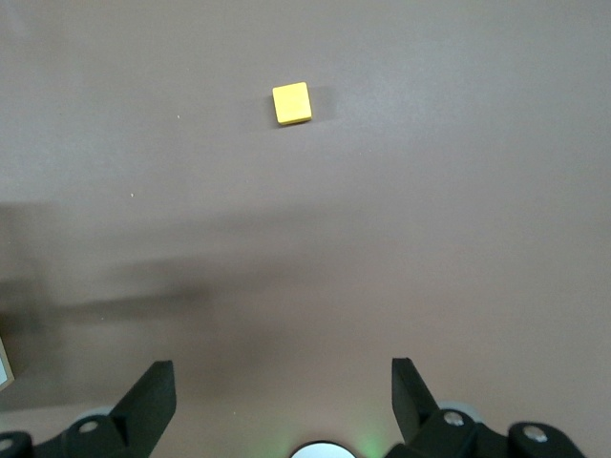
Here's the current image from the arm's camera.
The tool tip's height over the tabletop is 458 millimetres.
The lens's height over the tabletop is 605 millimetres.
